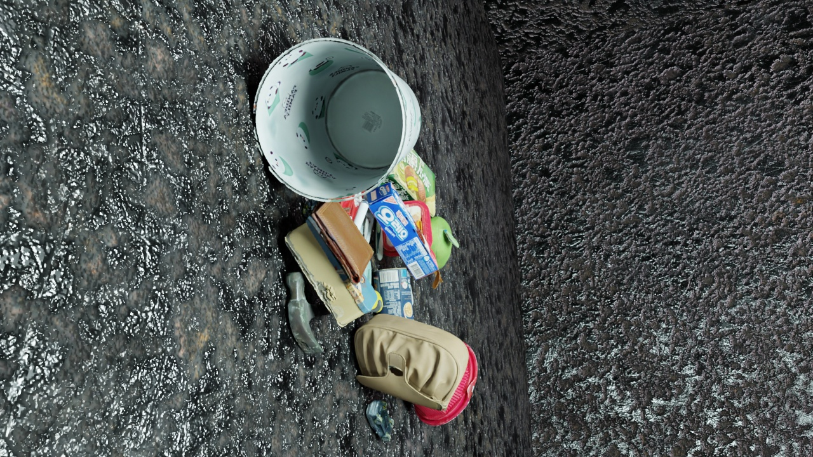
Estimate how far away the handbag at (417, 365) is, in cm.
103.8
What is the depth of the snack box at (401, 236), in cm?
115.9
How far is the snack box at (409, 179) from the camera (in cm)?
129.2
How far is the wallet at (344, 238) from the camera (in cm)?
87.4
